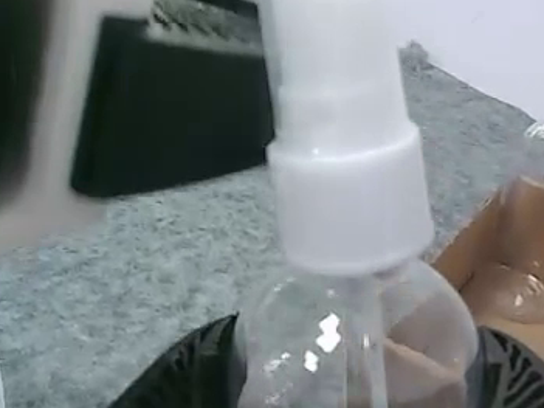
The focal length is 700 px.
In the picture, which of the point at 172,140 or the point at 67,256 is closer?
the point at 172,140

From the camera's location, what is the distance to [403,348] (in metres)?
0.101

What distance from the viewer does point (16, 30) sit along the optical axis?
9.2 cm

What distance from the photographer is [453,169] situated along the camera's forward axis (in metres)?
0.447

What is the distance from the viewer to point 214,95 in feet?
0.360

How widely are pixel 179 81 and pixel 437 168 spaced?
0.362 m

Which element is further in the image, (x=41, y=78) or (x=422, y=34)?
(x=422, y=34)

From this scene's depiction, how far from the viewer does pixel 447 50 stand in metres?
0.574

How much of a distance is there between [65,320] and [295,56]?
0.243 m

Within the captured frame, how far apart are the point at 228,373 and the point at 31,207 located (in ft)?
0.132

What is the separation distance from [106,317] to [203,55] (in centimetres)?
22.5

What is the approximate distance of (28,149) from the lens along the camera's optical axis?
0.321 ft

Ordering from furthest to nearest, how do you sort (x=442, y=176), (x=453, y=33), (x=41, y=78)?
1. (x=453, y=33)
2. (x=442, y=176)
3. (x=41, y=78)

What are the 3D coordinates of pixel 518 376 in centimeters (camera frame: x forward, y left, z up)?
(10.5, -3.8, -2.7)

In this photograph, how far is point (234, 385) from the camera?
4.54 inches

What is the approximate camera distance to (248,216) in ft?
1.252

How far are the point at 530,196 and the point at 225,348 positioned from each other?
0.795 ft

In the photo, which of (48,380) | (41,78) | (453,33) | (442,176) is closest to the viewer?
(41,78)

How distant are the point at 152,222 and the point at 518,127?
0.291 metres

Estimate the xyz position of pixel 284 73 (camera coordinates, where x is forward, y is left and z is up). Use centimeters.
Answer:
(9.3, -0.2, 1.7)

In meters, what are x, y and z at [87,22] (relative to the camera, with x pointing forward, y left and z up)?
(0.094, 0.023, 0.023)

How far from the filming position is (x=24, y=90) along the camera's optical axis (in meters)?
0.095

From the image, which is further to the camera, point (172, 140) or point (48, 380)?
point (48, 380)
